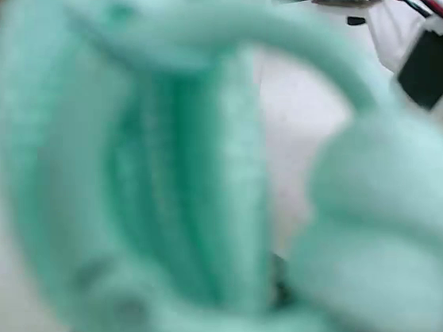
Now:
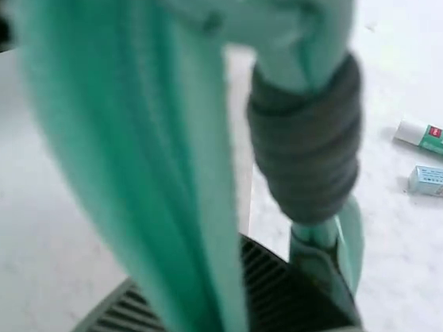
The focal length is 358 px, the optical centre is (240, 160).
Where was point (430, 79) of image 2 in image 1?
out of view
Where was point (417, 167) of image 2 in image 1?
out of view
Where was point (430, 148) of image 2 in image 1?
out of view
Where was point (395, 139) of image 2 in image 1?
out of view
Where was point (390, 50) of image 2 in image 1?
out of view
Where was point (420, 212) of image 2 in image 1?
out of view
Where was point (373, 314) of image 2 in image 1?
out of view
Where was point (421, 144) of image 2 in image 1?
out of view
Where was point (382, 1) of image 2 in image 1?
out of view
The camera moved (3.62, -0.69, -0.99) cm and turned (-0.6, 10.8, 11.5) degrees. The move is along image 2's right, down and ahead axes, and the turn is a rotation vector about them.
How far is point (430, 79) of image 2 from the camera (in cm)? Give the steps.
Same point in image 1: out of view, so can't triangulate
Depth by eye ≈ 36.1 cm
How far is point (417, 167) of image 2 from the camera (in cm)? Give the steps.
Same point in image 1: out of view, so can't triangulate
Depth by eye ≈ 27.6 cm
